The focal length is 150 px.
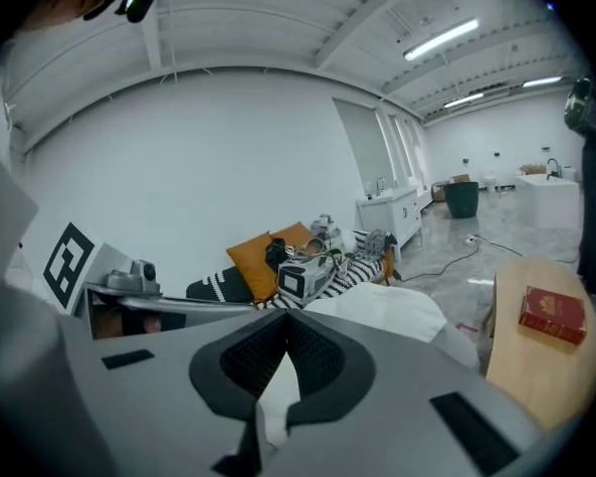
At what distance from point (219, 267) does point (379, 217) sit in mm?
1822

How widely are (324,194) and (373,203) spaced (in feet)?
2.094

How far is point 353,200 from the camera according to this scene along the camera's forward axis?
6.288 feet

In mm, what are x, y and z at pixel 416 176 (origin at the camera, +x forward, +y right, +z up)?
(3151, 3019, 1534)

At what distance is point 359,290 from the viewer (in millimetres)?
655

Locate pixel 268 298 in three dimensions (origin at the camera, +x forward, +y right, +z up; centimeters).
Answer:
(108.4, -21.5, -45.0)

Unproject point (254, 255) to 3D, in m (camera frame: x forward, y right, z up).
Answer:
(1.161, -0.339, -0.132)

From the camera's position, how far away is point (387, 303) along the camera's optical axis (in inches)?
22.29

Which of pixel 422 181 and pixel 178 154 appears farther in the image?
pixel 422 181

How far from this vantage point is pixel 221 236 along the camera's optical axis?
1.200 meters

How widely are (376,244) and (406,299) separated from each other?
0.749 metres

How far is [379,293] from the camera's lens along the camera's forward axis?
1.955 ft

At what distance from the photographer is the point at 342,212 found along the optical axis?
71.69 inches

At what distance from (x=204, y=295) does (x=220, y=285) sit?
0.159 metres

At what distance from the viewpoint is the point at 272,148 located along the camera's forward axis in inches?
54.21

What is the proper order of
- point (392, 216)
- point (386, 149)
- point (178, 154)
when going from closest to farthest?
1. point (178, 154)
2. point (392, 216)
3. point (386, 149)

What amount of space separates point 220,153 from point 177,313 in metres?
1.468

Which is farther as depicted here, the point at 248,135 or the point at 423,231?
the point at 423,231

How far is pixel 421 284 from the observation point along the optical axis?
1207mm

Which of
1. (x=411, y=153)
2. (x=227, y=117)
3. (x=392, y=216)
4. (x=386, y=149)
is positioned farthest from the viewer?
(x=411, y=153)

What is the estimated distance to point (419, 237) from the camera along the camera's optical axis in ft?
6.811

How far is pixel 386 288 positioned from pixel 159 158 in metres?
1.817
